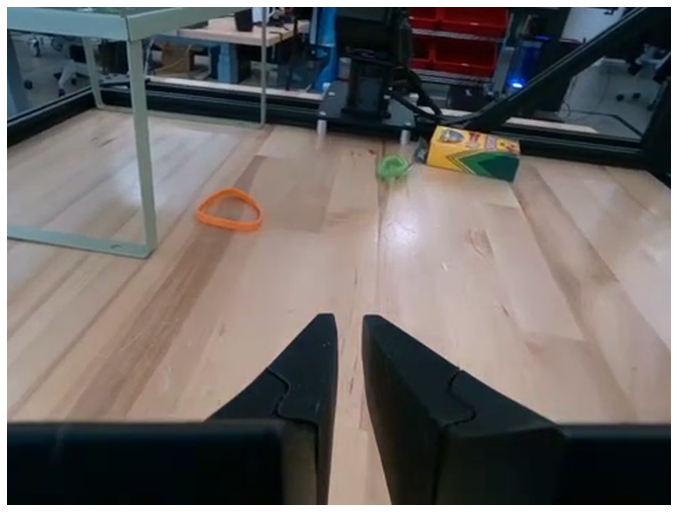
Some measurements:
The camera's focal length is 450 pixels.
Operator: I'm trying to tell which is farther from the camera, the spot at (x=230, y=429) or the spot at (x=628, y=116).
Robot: spot at (x=628, y=116)
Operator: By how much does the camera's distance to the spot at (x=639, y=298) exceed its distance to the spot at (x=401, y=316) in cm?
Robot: 4.9
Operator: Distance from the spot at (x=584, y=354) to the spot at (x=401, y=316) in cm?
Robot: 11.0
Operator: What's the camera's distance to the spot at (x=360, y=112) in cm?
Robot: 57.6
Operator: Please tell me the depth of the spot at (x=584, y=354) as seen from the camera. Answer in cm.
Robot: 27.6
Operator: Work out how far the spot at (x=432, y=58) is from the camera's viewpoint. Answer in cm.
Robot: 357.2
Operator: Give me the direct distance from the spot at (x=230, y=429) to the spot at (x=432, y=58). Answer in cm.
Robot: 393.6
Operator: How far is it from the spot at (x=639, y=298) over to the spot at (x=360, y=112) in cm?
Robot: 37.4
